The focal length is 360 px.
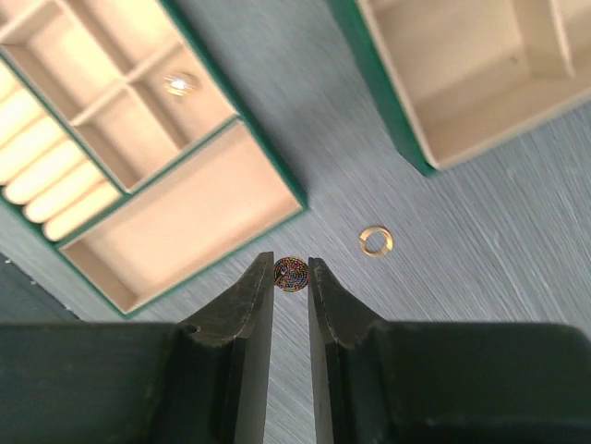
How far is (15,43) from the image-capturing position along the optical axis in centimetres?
19.1

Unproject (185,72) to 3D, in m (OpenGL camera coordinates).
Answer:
(-0.063, 0.084, -0.203)

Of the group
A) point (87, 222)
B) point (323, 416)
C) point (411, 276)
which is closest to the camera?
point (323, 416)

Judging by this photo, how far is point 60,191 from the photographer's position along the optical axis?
21.8 cm

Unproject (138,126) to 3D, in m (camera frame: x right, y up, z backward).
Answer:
(-0.095, 0.057, -0.215)

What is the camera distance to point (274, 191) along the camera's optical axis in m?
0.23

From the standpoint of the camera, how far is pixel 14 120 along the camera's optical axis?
201 millimetres

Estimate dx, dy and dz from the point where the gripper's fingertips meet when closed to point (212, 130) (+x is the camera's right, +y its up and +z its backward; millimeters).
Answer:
(-43, 68, -49)

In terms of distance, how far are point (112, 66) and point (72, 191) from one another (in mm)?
80

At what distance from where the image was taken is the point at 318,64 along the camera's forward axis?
8.10 inches

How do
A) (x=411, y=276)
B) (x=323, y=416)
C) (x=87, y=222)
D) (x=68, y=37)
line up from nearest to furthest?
(x=323, y=416), (x=68, y=37), (x=87, y=222), (x=411, y=276)

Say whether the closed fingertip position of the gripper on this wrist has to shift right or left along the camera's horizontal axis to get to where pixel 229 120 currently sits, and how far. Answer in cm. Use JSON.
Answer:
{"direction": "left", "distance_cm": 3.4}

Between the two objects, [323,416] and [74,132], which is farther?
[74,132]

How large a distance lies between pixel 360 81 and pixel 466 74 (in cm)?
5.9

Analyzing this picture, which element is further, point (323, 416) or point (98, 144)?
point (98, 144)

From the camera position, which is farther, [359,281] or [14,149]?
[359,281]

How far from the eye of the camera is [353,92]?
0.694 feet

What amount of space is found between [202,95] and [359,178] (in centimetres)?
10.8

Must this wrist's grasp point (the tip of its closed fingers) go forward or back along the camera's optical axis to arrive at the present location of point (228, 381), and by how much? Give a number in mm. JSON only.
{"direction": "back", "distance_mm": 95}

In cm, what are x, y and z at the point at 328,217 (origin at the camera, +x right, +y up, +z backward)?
(2.1, 0.2, -24.4)

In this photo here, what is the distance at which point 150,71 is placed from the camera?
0.652 ft

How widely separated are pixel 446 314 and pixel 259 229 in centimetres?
16.1

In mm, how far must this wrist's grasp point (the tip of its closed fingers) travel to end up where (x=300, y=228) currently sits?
99

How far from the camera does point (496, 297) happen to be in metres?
0.27

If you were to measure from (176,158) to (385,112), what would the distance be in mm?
118

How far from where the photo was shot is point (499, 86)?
0.20 metres

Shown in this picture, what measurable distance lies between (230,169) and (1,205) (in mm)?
161
